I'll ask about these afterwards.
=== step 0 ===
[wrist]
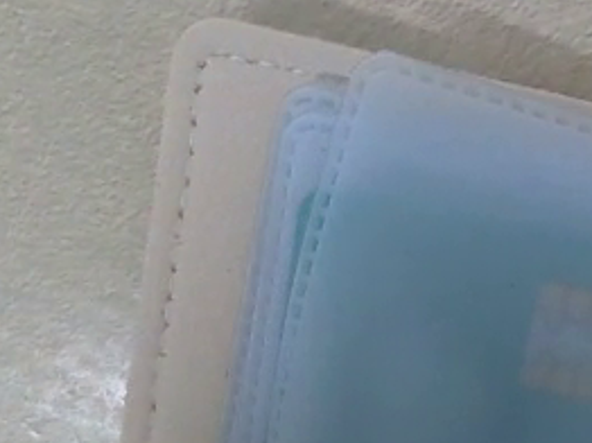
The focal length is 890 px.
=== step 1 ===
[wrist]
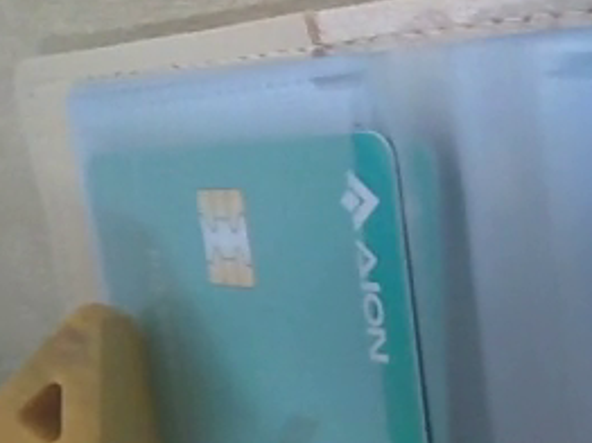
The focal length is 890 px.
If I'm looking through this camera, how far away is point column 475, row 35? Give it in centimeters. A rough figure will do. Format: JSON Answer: {"estimate_cm": 8}
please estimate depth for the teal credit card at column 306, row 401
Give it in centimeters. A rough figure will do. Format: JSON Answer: {"estimate_cm": 10}
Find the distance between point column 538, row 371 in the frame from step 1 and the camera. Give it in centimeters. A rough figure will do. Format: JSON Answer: {"estimate_cm": 8}
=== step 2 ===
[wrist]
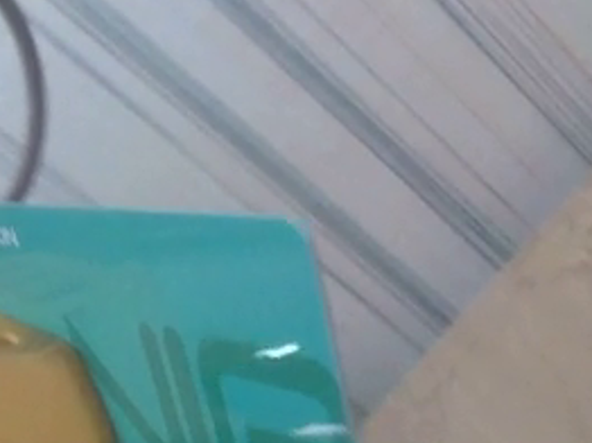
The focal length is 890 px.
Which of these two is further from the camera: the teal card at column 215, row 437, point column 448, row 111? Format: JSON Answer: {"estimate": "point column 448, row 111"}
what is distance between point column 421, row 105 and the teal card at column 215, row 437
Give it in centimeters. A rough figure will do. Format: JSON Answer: {"estimate_cm": 62}
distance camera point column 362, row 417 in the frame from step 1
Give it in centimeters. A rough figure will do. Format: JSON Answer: {"estimate_cm": 9}
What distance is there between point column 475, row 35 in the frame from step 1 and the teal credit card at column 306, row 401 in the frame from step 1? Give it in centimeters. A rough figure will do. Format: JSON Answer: {"estimate_cm": 4}
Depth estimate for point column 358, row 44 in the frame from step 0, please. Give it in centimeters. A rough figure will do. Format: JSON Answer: {"estimate_cm": 9}
